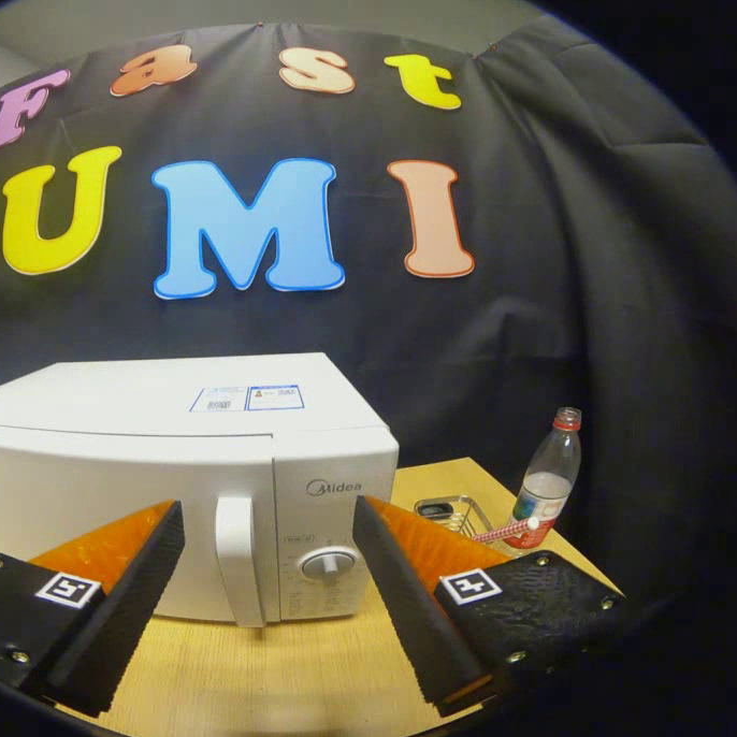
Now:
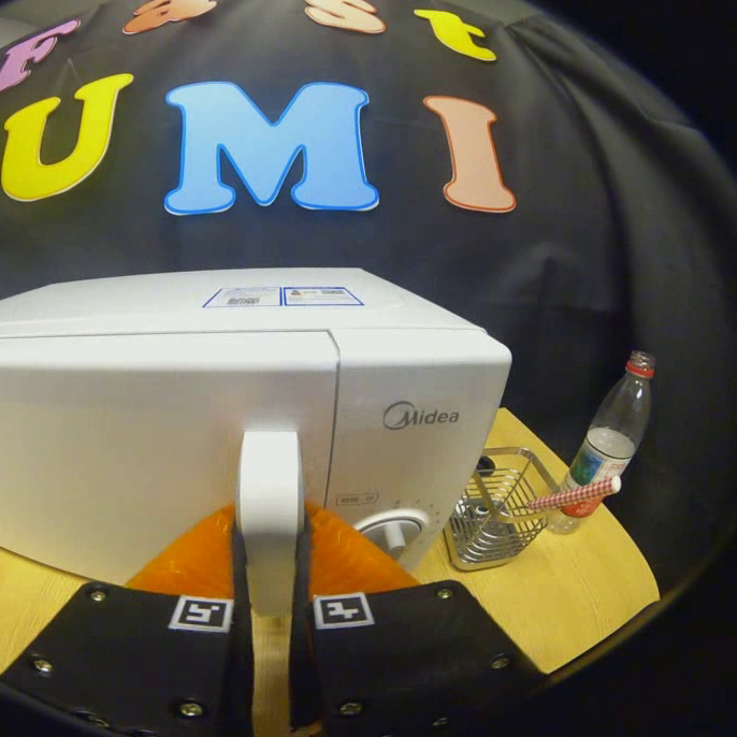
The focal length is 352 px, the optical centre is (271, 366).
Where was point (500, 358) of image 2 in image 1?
[388, 448]
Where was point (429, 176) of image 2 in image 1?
[392, 245]
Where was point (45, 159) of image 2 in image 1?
[44, 232]
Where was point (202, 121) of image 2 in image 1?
[185, 206]
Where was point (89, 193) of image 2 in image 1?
[86, 270]
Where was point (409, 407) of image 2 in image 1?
[324, 482]
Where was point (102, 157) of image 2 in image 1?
[96, 237]
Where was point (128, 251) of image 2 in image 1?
[123, 329]
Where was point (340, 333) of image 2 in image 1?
[279, 436]
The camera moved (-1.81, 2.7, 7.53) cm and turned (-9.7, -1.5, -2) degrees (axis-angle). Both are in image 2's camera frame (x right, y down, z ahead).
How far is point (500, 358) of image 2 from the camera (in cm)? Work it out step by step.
Same point in image 1: (388, 448)
Lens distortion: too large to triangulate
Depth ≈ 11.2 cm
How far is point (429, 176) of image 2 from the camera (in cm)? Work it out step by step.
Same point in image 1: (392, 245)
Lens distortion: too large to triangulate
Depth ≈ 46.8 cm
